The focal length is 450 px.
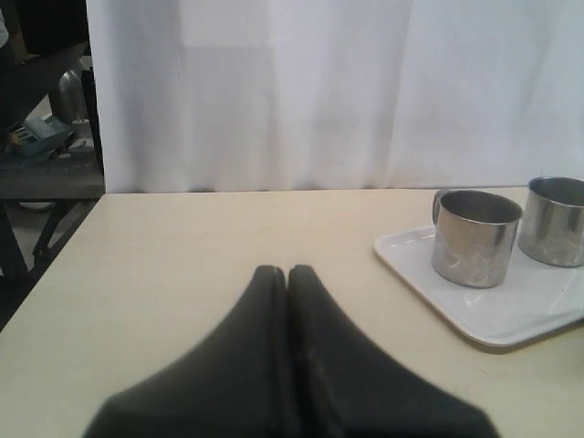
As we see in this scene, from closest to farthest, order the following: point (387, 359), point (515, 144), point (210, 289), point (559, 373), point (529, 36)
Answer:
point (387, 359)
point (559, 373)
point (210, 289)
point (529, 36)
point (515, 144)

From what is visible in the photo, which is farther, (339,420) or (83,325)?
(83,325)

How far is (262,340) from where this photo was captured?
0.079 meters

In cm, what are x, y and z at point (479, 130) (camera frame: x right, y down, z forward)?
(27.4, -9.8, 65.4)

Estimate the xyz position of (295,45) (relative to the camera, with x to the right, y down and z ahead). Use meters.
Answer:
(0.007, -0.199, 0.586)

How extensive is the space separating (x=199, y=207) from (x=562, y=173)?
55.2 centimetres

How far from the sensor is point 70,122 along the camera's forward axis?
94.6cm

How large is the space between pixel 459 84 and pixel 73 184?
62.6cm

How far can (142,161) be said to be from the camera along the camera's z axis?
660 mm

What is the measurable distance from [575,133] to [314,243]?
42.8cm

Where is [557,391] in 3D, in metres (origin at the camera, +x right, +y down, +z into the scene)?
(0.209, 0.151, 0.354)

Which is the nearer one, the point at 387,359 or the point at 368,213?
the point at 387,359

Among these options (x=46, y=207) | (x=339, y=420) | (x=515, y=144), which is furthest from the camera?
(x=46, y=207)

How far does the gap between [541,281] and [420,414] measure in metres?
0.500

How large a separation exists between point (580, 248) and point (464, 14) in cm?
31.5

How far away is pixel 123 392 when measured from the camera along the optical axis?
0.354 meters

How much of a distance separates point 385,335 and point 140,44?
45.7 cm

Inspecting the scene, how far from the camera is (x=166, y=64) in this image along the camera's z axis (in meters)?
0.593

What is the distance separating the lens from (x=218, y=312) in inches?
17.29

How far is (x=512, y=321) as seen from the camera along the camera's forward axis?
0.425 metres

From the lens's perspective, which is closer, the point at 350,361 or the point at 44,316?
the point at 350,361

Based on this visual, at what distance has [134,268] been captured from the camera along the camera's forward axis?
0.508 meters

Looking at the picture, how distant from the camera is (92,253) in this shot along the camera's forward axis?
53.8 centimetres
